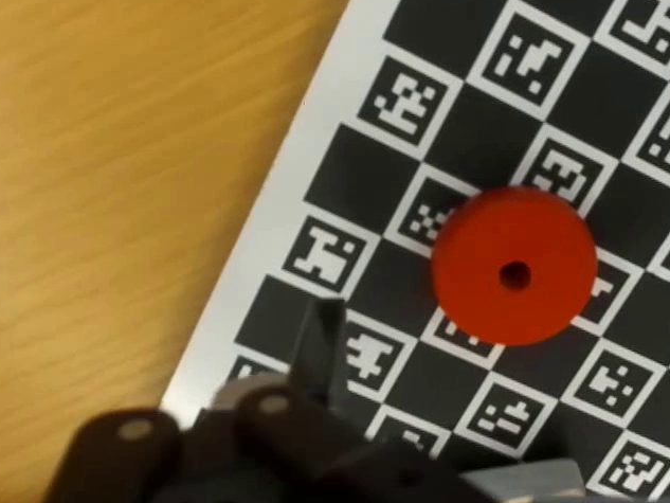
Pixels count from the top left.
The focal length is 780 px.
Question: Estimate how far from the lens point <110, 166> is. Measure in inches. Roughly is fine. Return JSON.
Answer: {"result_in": 7}

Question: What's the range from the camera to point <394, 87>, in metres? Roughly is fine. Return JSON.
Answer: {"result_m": 0.16}

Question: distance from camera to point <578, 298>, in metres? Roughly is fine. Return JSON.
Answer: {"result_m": 0.17}

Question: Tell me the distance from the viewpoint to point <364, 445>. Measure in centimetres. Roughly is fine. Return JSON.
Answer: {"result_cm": 10}

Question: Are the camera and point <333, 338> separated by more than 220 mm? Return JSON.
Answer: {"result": false}

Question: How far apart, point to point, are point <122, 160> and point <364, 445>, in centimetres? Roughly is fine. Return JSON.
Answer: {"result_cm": 10}

